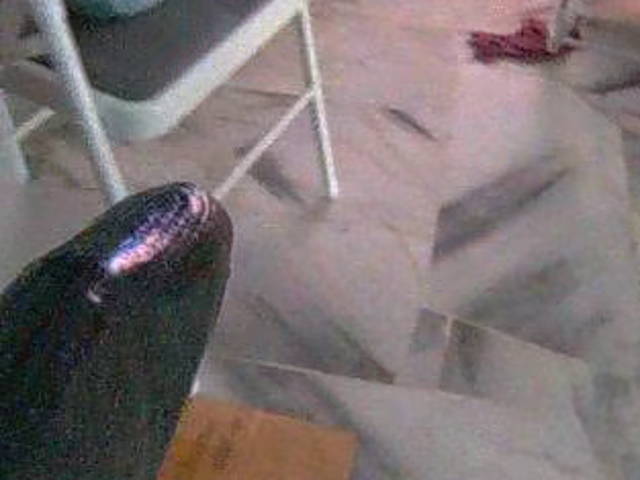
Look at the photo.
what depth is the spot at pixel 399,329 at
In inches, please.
42.7 inches
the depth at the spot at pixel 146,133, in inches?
30.7 inches
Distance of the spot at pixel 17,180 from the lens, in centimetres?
66.2 centimetres
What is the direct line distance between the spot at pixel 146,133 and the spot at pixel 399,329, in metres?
0.458 metres
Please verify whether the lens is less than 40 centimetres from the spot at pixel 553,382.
no
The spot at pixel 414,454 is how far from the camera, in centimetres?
95.9 centimetres
